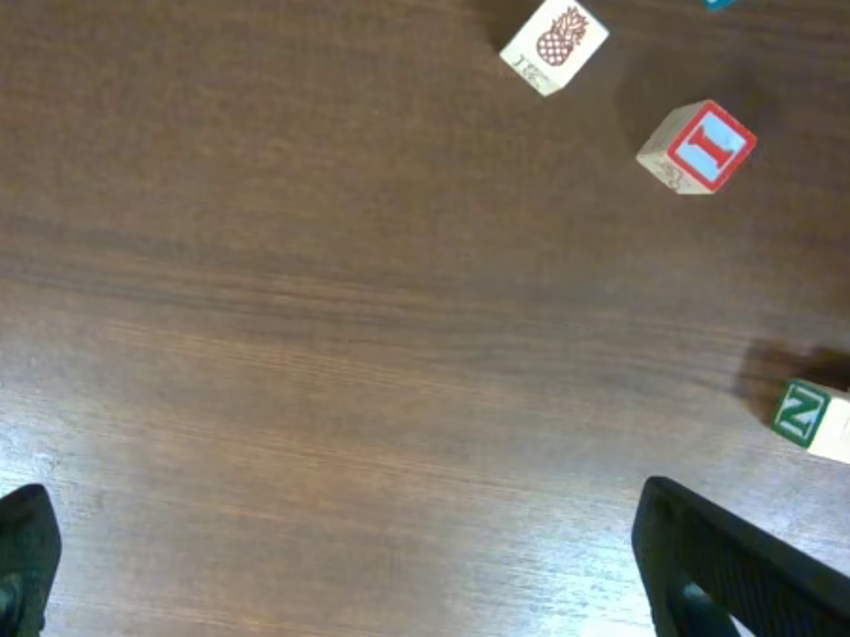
are the fingers sitting to the left of the pineapple block seen at (560, 36)? -> Yes
Is the red-bordered block seen at (711, 147) to the right of the robot's fingers? -> Yes
moving the gripper 0.38 m forward: do the fingertips end up past the pineapple block seen at (560, 36)? -> Yes
With respect to the image's vertical axis, is the red-bordered block seen at (711, 147) displaced down or up from the pineapple block seen at (560, 36)? -> down
